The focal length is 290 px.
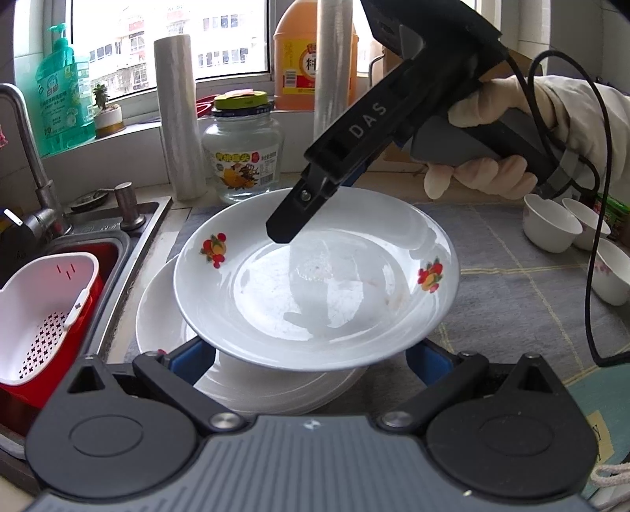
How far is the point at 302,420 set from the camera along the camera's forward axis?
60 millimetres

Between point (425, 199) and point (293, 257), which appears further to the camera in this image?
point (425, 199)

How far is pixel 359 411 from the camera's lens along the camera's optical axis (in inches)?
6.90

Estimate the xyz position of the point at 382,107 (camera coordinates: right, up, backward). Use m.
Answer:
(0.030, 0.067, -0.111)

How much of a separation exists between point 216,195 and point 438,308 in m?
0.374

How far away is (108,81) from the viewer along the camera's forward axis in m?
0.432

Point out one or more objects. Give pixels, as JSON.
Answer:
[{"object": "orange bottle", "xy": [311, 58]}, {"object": "green soap bottle", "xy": [63, 102]}]

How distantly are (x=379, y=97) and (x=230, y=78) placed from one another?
1.609 ft

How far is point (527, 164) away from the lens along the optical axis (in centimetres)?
14.4

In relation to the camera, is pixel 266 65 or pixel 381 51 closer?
pixel 381 51

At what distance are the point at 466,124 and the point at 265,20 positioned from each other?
0.513 metres

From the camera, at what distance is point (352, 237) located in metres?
0.214

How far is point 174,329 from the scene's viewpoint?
0.650 ft

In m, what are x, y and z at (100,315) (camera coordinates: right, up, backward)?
(-0.213, -0.051, -0.236)

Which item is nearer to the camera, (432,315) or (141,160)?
(432,315)

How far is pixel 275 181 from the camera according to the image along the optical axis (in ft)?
1.335

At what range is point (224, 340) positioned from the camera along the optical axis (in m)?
0.125

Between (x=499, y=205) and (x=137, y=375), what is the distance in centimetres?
53.5
